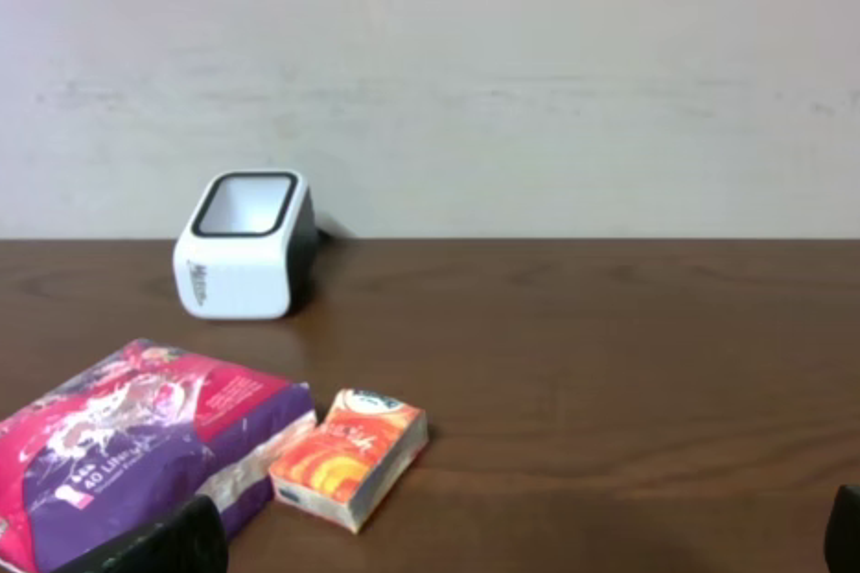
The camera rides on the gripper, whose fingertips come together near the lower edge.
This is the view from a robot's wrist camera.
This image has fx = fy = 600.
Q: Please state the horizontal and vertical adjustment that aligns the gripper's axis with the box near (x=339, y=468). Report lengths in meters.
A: left: 0.088 m, then down: 0.113 m
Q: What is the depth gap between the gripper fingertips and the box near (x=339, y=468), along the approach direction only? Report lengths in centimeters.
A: about 16.6 cm
